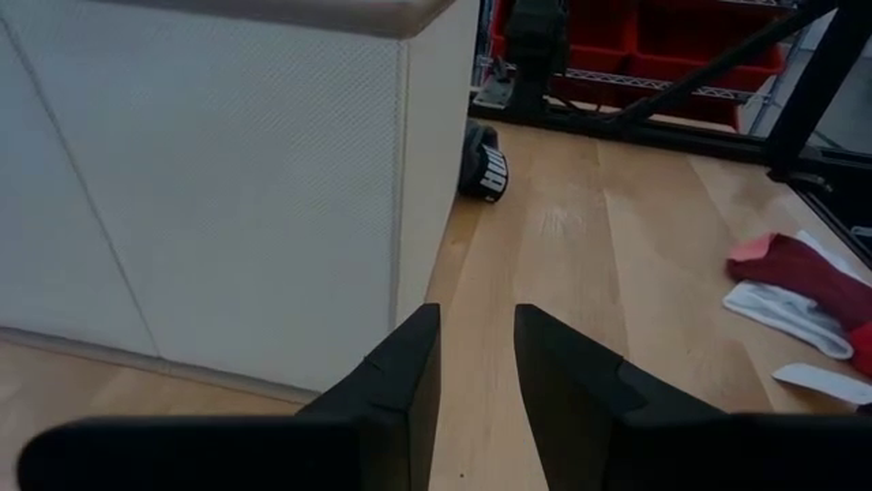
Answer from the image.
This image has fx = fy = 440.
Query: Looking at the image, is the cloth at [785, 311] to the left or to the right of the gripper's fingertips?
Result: right
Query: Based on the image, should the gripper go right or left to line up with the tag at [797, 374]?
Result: right
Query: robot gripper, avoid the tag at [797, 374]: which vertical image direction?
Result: up
